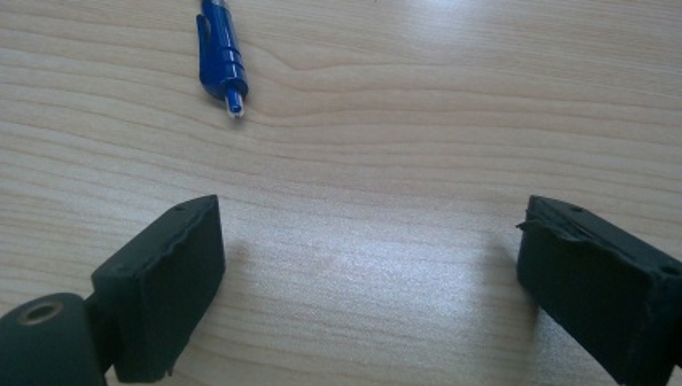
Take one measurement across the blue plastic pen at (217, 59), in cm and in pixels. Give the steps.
Physical size: about 1.6 cm
Opposite edges: (199, 63), (240, 54)
Size in the image = sqrt((240 - 199)^2 + (63 - 54)^2) = 42 px
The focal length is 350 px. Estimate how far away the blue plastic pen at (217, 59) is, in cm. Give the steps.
Distance = focal length * physical size / size in the image = 350 * 1.6 / 42 = 13.3 cm
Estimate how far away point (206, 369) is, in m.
0.090
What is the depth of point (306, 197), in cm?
11.2
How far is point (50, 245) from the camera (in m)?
0.104
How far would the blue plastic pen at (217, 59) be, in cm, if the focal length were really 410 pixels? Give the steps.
Distance = focal length * physical size / size in the image = 410 * 1.6 / 42 = 15.6 cm
